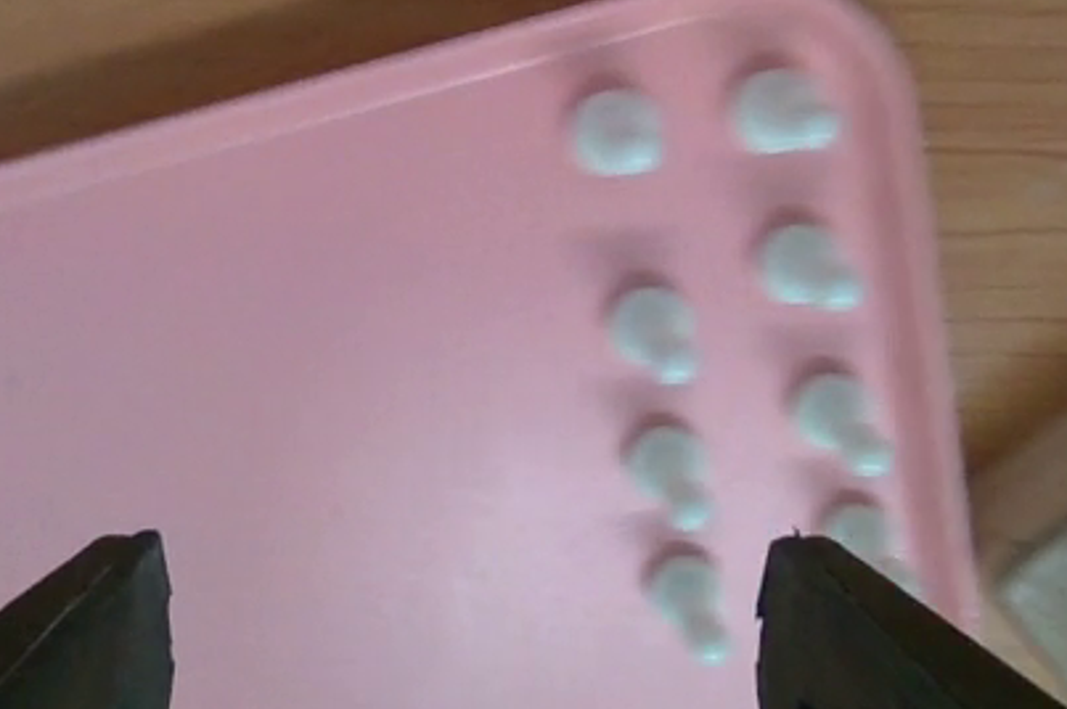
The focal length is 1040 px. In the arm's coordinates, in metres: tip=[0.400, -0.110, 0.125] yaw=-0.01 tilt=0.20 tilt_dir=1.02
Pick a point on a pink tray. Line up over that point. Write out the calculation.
Pink tray: at (287, 329)
Where the gripper would land: (410, 259)
Offset right in the image ≈ -0.024 m
Offset up in the image ≈ -0.013 m
Image right, in the arm's axes = (cos(yaw), sin(yaw)) = (cos(-0.01), sin(-0.01)) = (1.000, -0.010)
Image up, in the arm's axes = (-sin(yaw), cos(yaw)) = (0.010, 1.000)
Move = offset right × image right + offset up × image up = -0.024 × (1.000, -0.010) + (-0.013) × (0.010, 1.000) = (-0.024, -0.013) m
New position = tip + move = (0.400, -0.110) + (-0.024, -0.013) = (0.376, -0.123) m
Length of the move = √((-0.024)² + (-0.013)²) = 0.027 m
Lined up before the move (within 0.02 m)? 0.027 ≥ 0.02, so no
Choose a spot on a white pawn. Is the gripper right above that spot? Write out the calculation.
White pawn: at (668, 458)
Where the gripper would land: (410, 259)
Offset right in the image ≈ 0.051 m
Offset up in the image ≈ -0.041 m
Image right, in the arm's axes = (cos(yaw), sin(yaw)) = (cos(-0.01), sin(-0.01)) = (1.000, -0.010)
Image up, in the arm's axes = (-sin(yaw), cos(yaw)) = (0.010, 1.000)
Move = offset right × image right + offset up × image up = 0.051 × (1.000, -0.010) + (-0.041) × (0.010, 1.000) = (0.051, -0.042) m
New position = tip + move = (0.400, -0.110) + (0.051, -0.042) = (0.451, -0.152) m
Length of the move = √(0.051² + (-0.042)²) = 0.066 m
Lined up (within 0.02 m)? 0.066 ≥ 0.02, so no
